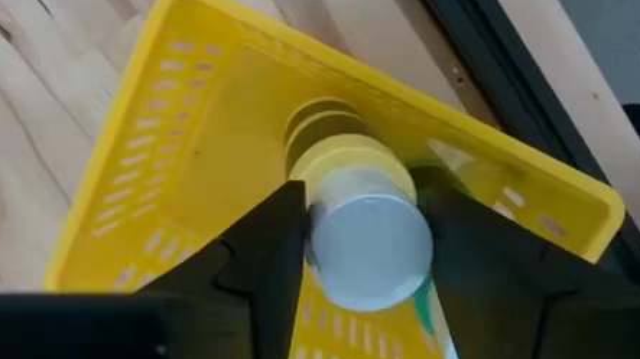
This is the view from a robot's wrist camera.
Moving the yellow paint bottle near [359, 225] over to the yellow tray near [150, 133] requires a horizontal shift in the frame to the left.
Along the image's vertical axis, the yellow tray near [150, 133] is displaced from the yellow paint bottle near [359, 225] in this direction: up.
In distance from the camera, the yellow paint bottle near [359, 225] compared with the yellow tray near [150, 133] is closer.
